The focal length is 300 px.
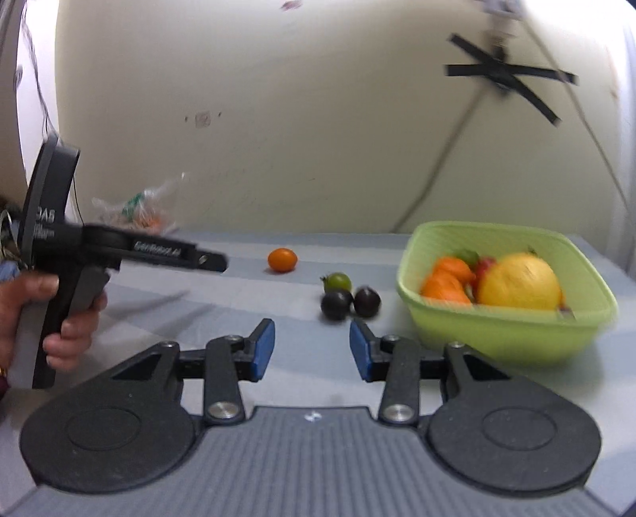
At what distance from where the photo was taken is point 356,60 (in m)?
0.354

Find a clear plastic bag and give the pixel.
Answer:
(139, 211)

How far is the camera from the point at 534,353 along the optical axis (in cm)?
14.4

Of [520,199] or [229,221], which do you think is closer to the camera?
[520,199]

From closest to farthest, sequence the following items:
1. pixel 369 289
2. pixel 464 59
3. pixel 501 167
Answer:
pixel 369 289, pixel 464 59, pixel 501 167

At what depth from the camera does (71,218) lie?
0.655 meters

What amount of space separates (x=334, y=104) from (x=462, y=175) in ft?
0.699

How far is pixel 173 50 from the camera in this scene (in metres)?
0.406

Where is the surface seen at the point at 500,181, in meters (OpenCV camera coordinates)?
(0.280, -0.111, 0.368)

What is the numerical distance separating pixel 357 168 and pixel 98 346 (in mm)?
408

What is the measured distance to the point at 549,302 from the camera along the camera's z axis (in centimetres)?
14.2

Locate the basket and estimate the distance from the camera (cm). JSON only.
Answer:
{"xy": [496, 330], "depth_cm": 14.5}

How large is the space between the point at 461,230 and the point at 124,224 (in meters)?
0.580

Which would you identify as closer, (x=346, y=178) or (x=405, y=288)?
(x=405, y=288)

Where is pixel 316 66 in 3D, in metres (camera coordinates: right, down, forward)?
(0.005, -0.279, 0.372)

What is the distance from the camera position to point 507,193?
0.370 meters

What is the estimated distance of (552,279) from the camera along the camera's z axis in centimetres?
14.8

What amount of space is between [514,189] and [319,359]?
0.383 meters

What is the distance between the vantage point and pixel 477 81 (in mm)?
316

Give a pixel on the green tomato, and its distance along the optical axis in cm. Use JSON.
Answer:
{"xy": [337, 280], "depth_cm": 26.6}
